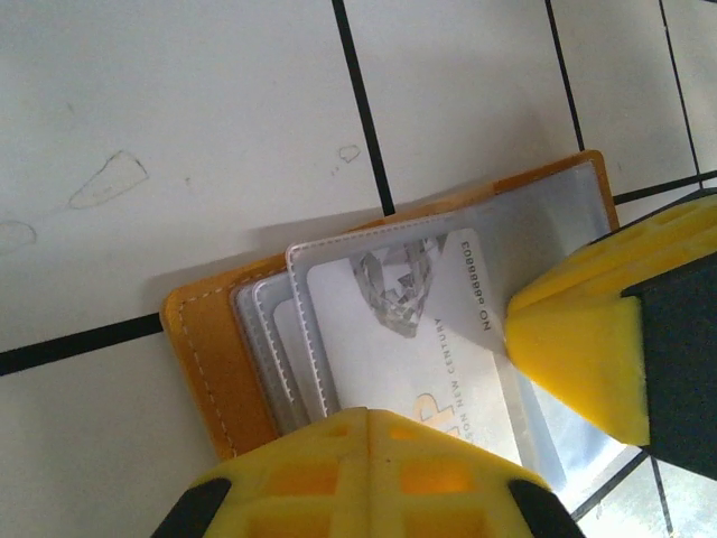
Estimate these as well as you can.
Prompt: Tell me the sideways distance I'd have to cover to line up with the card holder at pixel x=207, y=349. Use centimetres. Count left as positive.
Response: +3

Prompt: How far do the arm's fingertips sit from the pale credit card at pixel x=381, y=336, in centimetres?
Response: 2

